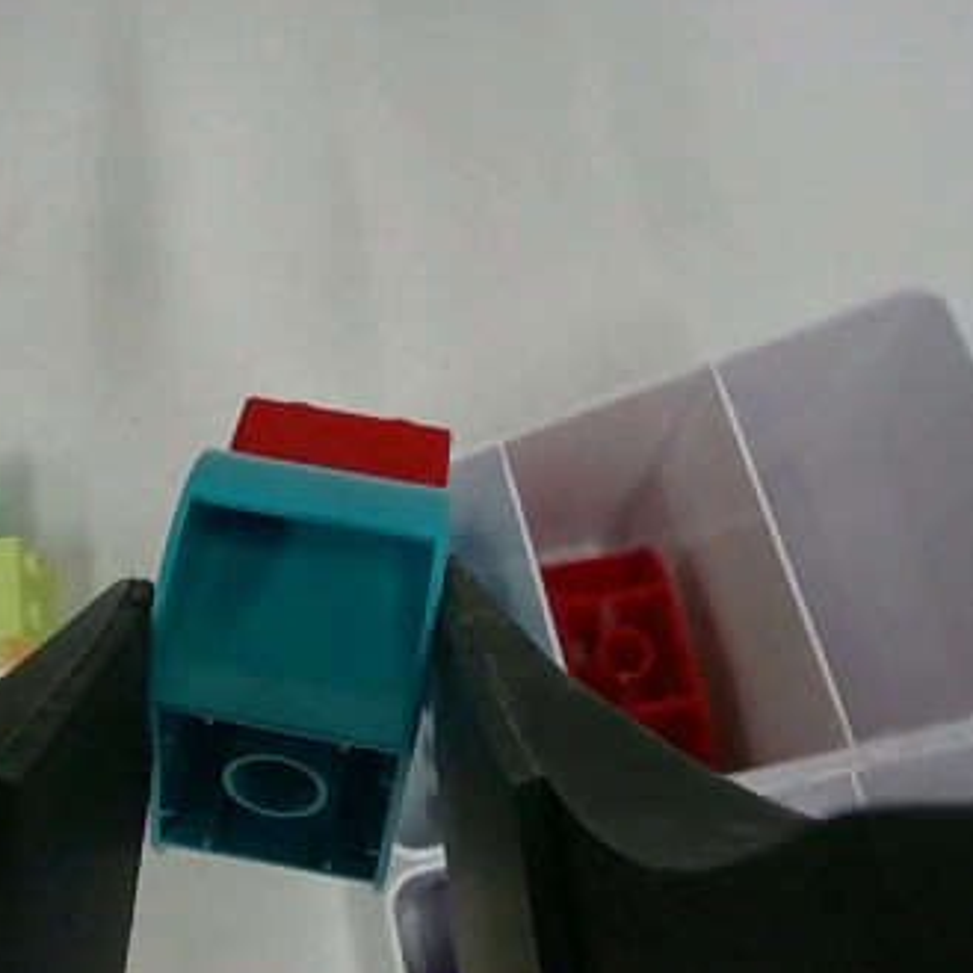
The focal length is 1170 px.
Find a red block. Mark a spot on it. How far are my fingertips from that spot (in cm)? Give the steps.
Where the fingertips would meet: at (296, 600), depth: about 14.9 cm
Red block: at (294, 433), depth: about 17.1 cm
Ahead = object depth - fingertip depth = 17.1 - 14.9 = 2.2 cm
Right of the fingertips: about -0.1 cm
Down from the fingertips: about -2.2 cm
Total distance = sqrt(ahead^2 + right^2 + down^2) = sqrt(2.2^2 + (-0.1)^2 + (-2.2)^2) = 3.1 cm
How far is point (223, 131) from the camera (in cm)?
45.6
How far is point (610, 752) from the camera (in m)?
0.088
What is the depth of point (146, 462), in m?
0.397
